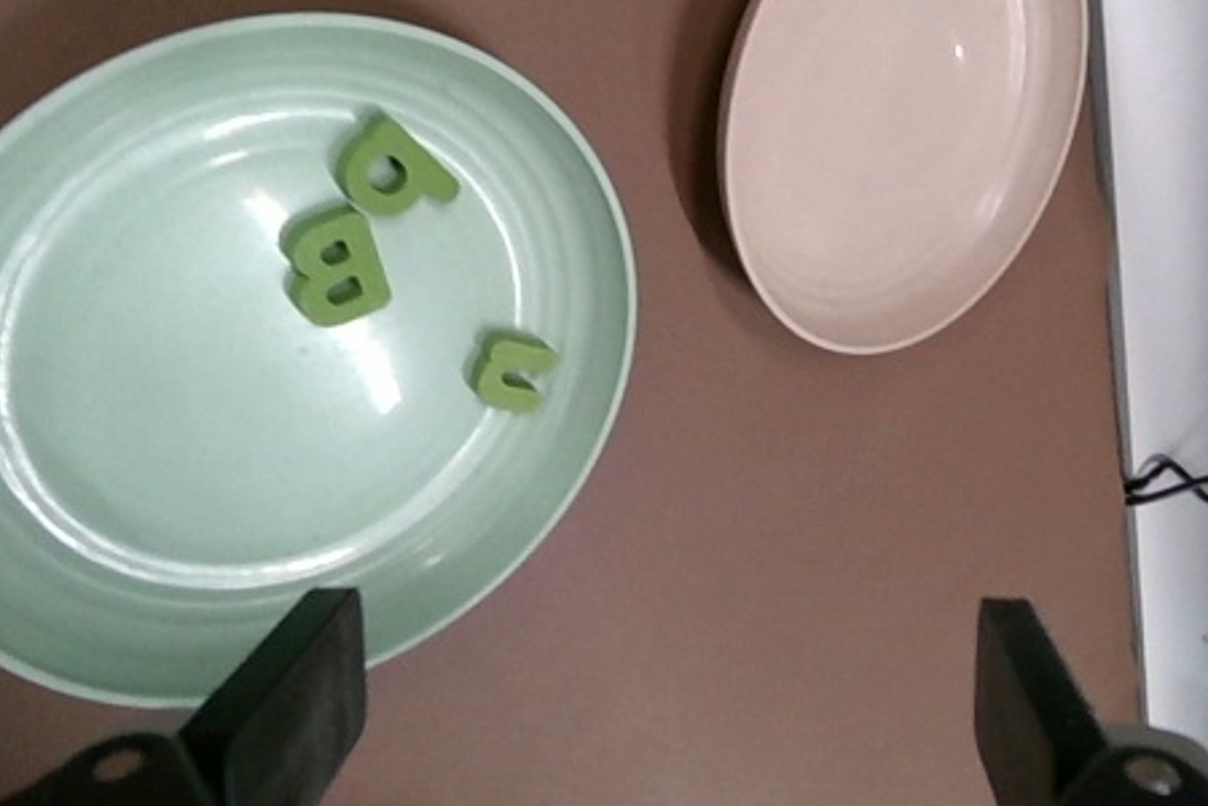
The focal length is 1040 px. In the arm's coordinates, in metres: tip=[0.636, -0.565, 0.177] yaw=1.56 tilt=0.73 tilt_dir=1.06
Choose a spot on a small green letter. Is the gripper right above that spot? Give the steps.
Small green letter: at (339, 283)
Spot straight below the gripper: (313, 289)
Gap right in the picture ≈ 0.008 m
Gap up in the picture ≈ -0.002 m
Picture right, in the arm's axes = (cos(yaw), sin(yaw)) = (cos(1.56), sin(1.56)) = (0.011, 1.000)
Picture up, in the arm's axes = (-sin(yaw), cos(yaw)) = (-1.000, 0.011)
Move = gap right · picture right + gap up · picture up = 0.008 · (0.011, 1.000) + (-0.002) · (-1.000, 0.011) = (0.002, 0.008) m
Goal = tip + move = (0.636, -0.565) + (0.002, 0.008) = (0.638, -0.557) m
Length of the move = √(0.002² + 0.008²) = 0.008 m
Lined up (within 0.02 m)? 0.008 < 0.02, so yes
